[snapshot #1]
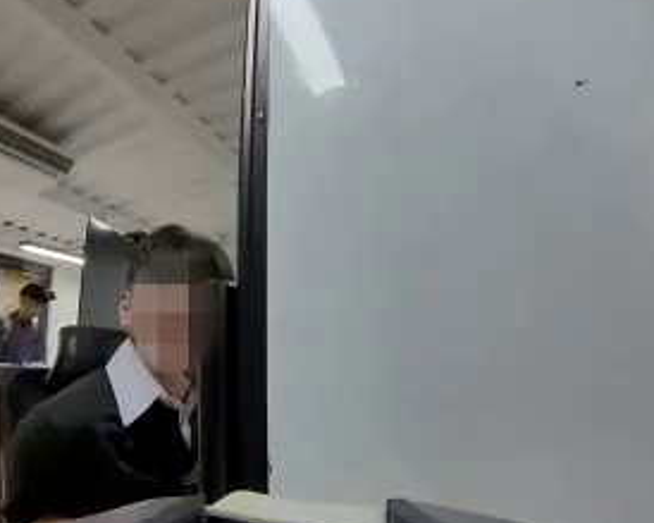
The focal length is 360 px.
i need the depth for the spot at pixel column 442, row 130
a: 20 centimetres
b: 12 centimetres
a
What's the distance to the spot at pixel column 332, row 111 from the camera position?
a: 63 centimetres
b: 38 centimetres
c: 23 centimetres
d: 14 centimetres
c
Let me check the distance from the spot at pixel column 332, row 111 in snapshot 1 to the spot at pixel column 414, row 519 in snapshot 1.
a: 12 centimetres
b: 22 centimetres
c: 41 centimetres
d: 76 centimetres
b
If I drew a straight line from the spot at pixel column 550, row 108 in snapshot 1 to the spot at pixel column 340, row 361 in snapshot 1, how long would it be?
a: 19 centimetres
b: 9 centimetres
a
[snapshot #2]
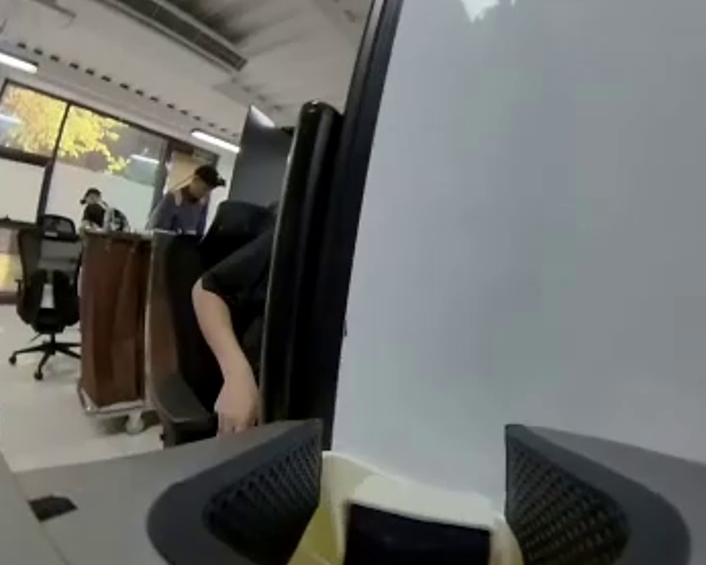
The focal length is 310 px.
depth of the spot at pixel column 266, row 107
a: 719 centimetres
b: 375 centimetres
b
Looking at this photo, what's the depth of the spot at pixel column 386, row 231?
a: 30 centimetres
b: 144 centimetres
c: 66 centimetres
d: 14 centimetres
d
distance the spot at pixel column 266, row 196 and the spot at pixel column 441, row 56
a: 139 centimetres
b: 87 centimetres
a
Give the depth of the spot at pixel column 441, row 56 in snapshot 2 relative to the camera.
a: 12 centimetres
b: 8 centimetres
a
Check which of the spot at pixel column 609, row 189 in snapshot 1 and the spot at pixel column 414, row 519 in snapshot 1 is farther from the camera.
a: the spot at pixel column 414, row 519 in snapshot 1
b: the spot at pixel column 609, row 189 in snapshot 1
b
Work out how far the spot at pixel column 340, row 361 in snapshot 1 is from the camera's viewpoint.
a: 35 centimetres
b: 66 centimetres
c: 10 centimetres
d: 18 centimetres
d
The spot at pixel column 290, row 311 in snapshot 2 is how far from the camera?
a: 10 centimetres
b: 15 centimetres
b
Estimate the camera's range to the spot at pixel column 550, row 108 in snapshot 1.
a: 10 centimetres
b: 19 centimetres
b
